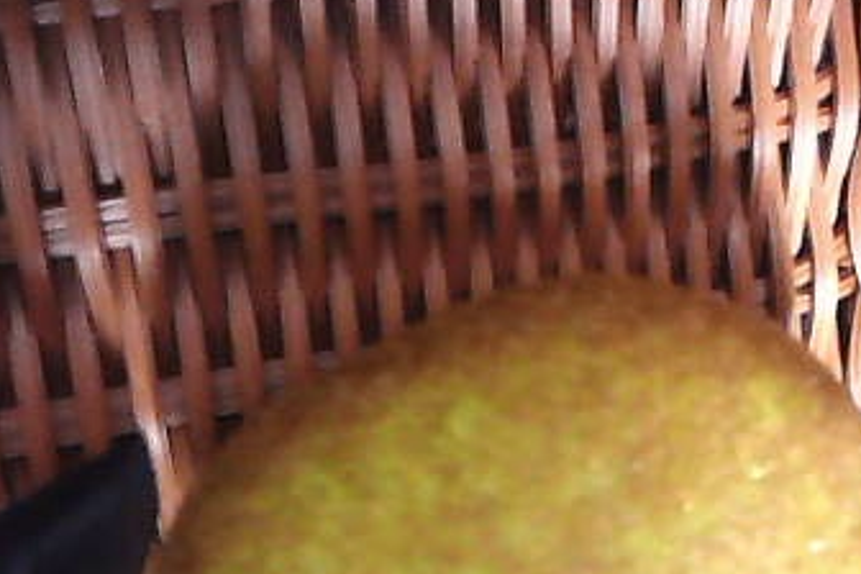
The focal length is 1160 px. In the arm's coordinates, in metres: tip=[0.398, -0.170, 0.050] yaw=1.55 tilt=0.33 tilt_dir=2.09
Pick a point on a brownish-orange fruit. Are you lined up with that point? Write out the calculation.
Brownish-orange fruit: at (534, 557)
Where the gripper would land: (599, 468)
Gap right in the picture: about -0.013 m
Gap up in the picture: about 0.002 m
Picture right, in the arm's axes = (cos(yaw), sin(yaw)) = (cos(1.55), sin(1.55)) = (0.021, 1.000)
Picture up, in the arm's axes = (-sin(yaw), cos(yaw)) = (-1.000, 0.021)
Move = gap right * picture right + gap up * picture up = -0.013 * (0.021, 1.000) + 0.002 * (-1.000, 0.021) = (-0.002, -0.013) m
New position = tip + move = (0.398, -0.170) + (-0.002, -0.013) = (0.396, -0.183) m
Distance to move = sqrt((-0.002)^2 + (-0.013)^2) = 0.013 m
Lined up (within 0.02 m)? 0.013 < 0.02, so yes
